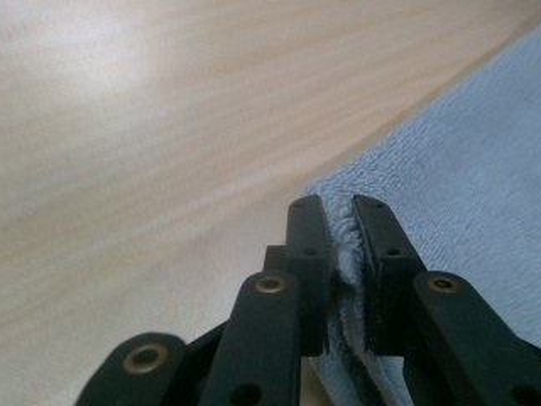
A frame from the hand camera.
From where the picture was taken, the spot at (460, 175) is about 16.3 centimeters away.
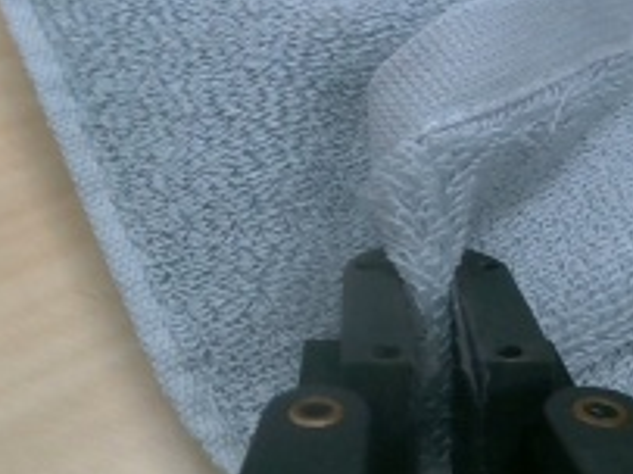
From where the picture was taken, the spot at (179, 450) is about 9.2 centimeters away.
